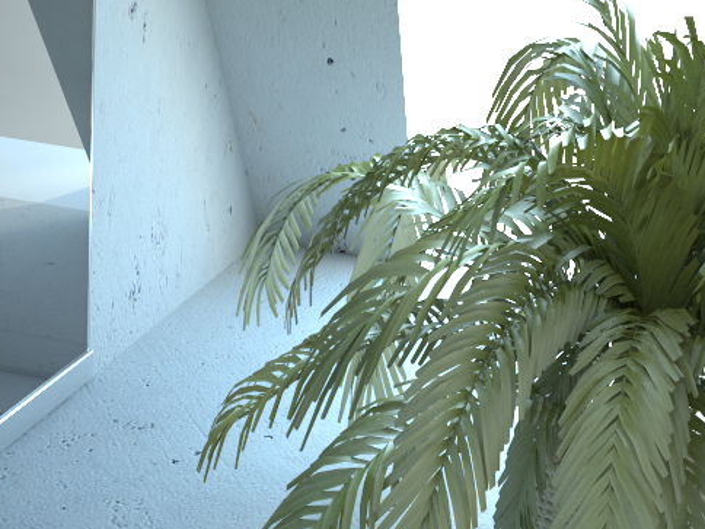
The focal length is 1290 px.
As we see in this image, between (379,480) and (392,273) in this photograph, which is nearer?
(379,480)

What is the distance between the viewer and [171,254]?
9.19ft

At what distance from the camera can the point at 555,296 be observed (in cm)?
143

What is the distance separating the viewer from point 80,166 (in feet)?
7.58

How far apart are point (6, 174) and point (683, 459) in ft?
3.77

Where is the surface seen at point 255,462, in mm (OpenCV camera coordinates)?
(-164, 338, 2210)

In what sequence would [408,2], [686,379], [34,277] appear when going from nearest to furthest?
[686,379] → [34,277] → [408,2]

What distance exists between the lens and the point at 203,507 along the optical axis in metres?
2.05

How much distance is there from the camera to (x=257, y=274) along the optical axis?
202 cm

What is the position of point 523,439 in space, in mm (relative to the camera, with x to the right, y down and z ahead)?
(204, 208, 1524)

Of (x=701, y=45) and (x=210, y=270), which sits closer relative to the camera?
(x=701, y=45)

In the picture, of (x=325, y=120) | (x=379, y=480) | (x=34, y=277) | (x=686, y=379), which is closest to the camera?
(x=379, y=480)

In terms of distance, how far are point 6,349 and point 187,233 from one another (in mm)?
785

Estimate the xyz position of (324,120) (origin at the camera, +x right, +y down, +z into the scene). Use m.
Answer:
(-0.06, -0.33, 2.97)

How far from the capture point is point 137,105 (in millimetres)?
2507

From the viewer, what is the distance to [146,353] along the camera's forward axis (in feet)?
8.62

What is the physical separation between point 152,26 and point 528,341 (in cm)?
138

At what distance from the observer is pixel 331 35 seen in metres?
2.74

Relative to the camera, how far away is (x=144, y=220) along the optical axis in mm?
2630

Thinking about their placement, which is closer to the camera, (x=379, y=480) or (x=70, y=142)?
(x=379, y=480)

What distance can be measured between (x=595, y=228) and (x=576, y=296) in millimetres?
204

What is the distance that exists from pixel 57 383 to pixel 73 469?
0.25 meters

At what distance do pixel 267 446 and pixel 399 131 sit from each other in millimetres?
940
